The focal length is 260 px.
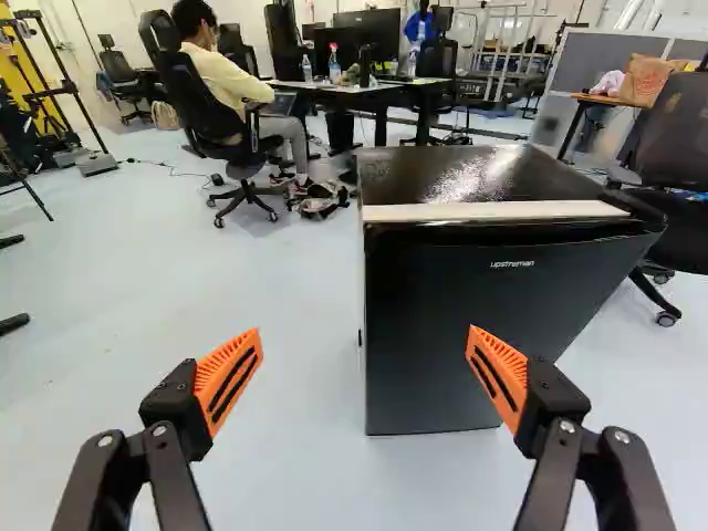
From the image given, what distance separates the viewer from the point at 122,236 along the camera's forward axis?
191.0 centimetres

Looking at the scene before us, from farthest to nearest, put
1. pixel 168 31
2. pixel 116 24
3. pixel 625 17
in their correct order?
pixel 116 24 → pixel 625 17 → pixel 168 31

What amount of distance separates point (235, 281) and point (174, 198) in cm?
152.0

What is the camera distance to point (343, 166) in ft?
9.76

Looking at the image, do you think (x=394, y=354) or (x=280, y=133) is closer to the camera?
(x=394, y=354)

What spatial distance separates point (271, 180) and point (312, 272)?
1390 mm

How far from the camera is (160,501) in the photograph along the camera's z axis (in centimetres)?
8.0

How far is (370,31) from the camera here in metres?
1.93

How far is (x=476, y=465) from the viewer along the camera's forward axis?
32.39 inches

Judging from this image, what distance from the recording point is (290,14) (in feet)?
10.94

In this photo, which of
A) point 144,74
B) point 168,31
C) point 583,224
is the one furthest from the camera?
point 144,74

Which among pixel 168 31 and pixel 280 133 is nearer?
pixel 168 31

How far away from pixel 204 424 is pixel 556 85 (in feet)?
12.71

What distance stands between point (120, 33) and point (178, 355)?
6039mm

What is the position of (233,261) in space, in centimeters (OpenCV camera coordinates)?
(-81.8, -9.2, 165.0)

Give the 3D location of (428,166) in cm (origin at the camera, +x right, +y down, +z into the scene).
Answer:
(13.7, -23.6, 56.6)

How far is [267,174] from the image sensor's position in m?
2.66

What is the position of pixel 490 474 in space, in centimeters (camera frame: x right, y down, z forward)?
(38.7, 60.9, 80.5)

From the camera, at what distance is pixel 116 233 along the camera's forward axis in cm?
193.6

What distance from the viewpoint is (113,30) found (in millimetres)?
3956

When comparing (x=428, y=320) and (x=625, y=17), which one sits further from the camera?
(x=625, y=17)

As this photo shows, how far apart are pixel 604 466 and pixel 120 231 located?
2.71 metres

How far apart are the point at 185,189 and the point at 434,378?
9.498ft
